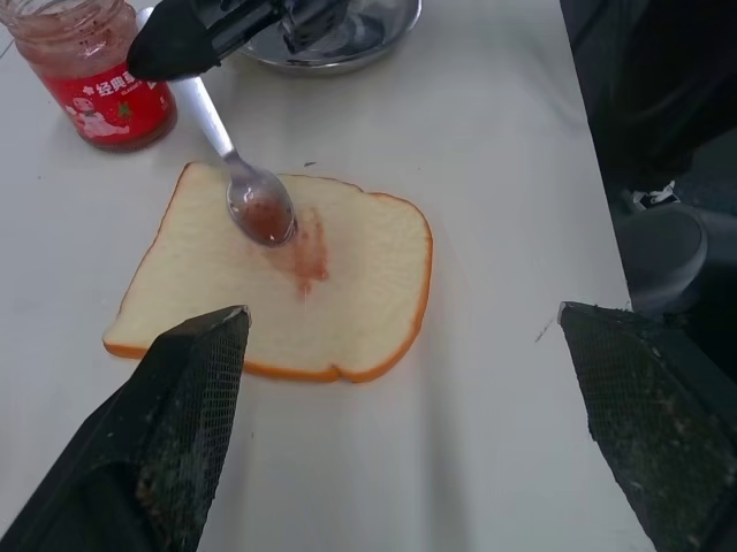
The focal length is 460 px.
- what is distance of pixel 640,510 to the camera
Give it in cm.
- 7.5 cm
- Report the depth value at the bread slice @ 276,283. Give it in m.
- 0.211 m
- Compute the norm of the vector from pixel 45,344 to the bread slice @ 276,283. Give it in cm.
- 11.1 cm
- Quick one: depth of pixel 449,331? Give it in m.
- 0.210 m
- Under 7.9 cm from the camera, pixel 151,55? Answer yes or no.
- no
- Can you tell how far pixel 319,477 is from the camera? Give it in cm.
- 18.0 cm
